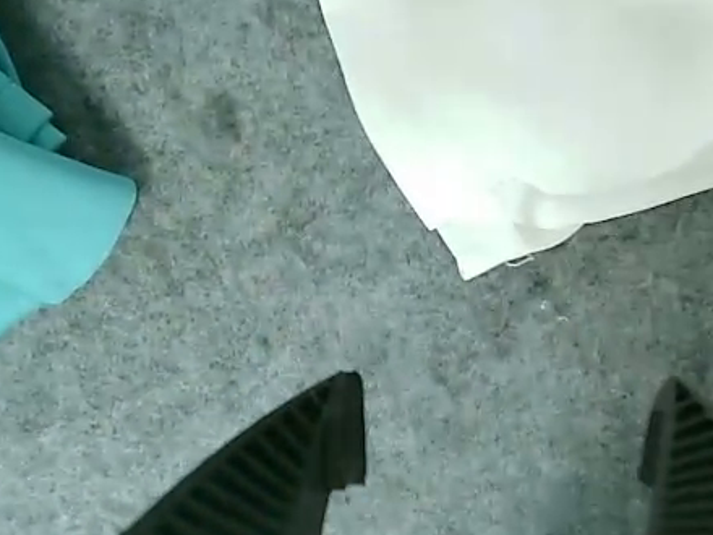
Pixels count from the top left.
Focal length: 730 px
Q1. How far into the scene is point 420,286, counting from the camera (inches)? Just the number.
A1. 8.3

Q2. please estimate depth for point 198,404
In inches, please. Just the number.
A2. 9.1

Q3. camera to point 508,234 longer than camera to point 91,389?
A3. no

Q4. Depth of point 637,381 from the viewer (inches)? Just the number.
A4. 8.6

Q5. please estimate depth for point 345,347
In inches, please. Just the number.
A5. 8.7

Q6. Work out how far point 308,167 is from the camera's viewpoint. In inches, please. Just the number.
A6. 7.9

